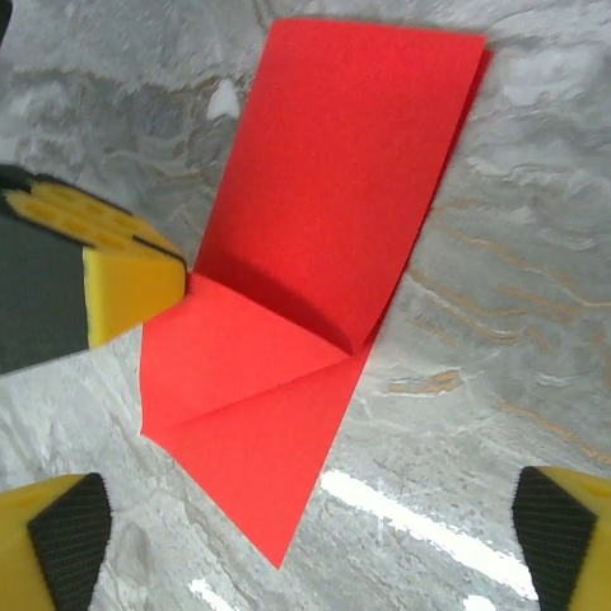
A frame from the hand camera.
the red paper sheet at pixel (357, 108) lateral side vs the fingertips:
right
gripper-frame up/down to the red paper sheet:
0.061 metres up
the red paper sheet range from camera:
0.168 metres
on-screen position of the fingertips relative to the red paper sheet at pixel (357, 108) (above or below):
below
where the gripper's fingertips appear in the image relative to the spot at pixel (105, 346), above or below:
below
